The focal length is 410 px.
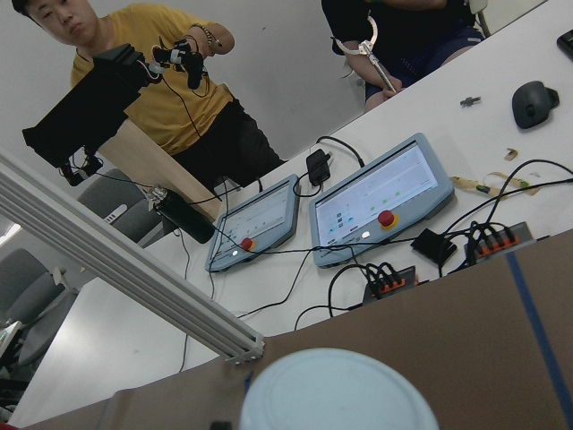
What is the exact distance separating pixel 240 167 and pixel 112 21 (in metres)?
0.672

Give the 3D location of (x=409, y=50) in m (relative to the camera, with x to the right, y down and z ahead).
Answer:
(0.450, -0.601, 1.526)

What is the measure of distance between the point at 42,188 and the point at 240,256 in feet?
2.001

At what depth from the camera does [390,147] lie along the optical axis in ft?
3.133

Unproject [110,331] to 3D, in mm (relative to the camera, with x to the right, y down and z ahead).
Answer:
(-558, 373, 1305)

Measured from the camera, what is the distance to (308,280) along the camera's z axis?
85.2cm

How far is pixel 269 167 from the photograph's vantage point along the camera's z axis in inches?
59.68

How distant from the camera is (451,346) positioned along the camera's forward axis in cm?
46.2

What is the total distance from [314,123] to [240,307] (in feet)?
5.925

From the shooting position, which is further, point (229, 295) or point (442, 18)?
point (442, 18)

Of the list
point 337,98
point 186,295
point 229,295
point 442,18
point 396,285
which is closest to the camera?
point 186,295

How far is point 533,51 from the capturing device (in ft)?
2.773

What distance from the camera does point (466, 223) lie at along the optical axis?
686 millimetres

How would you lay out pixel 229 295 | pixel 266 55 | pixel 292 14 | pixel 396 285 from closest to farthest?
pixel 396 285, pixel 229 295, pixel 292 14, pixel 266 55

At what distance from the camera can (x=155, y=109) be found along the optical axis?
153.1 cm

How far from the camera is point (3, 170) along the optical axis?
420 mm

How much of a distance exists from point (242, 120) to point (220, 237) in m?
0.600

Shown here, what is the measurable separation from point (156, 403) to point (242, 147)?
0.977 meters

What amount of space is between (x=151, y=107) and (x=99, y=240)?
1161 millimetres

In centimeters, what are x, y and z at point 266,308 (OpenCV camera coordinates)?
(-4.5, 20.3, 88.4)

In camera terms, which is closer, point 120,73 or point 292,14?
point 120,73

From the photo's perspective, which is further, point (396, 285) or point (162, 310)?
point (396, 285)

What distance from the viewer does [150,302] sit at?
55.5 centimetres
